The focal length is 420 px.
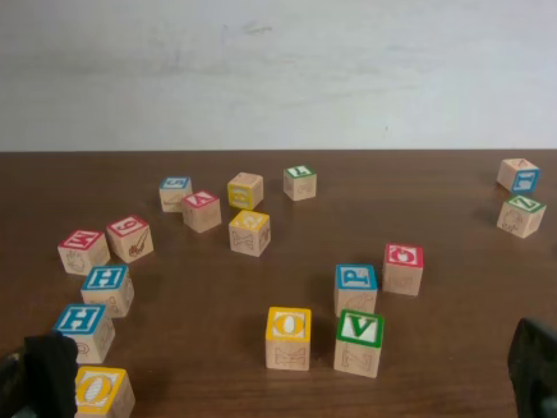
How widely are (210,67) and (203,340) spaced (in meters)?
0.388

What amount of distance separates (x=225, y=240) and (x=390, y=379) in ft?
0.693

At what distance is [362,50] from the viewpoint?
1.801ft

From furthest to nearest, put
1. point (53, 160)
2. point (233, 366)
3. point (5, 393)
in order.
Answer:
point (53, 160) → point (233, 366) → point (5, 393)

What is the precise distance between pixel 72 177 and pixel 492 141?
0.604 meters

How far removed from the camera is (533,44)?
54.0 centimetres

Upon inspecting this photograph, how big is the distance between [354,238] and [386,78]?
0.861 ft

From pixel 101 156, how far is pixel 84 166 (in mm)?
37

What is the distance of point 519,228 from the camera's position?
420 millimetres

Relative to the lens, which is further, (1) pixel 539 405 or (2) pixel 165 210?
(2) pixel 165 210

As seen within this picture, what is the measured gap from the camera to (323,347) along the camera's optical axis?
1.007ft

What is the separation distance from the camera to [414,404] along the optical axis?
0.266 meters

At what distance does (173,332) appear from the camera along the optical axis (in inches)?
12.60

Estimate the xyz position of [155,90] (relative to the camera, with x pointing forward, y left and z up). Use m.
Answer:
(0.584, 0.174, 0.168)

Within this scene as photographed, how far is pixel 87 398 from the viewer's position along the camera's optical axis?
0.783 ft

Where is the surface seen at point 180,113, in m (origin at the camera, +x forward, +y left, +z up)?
(0.601, 0.142, 0.139)

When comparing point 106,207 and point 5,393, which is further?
point 106,207

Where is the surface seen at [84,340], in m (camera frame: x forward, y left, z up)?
(0.282, 0.131, -0.089)

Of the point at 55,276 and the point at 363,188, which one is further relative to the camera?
the point at 363,188

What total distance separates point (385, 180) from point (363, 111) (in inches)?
4.67

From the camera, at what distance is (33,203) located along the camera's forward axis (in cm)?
50.1

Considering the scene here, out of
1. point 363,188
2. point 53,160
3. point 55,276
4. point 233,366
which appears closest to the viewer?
point 233,366

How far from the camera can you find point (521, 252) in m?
0.402
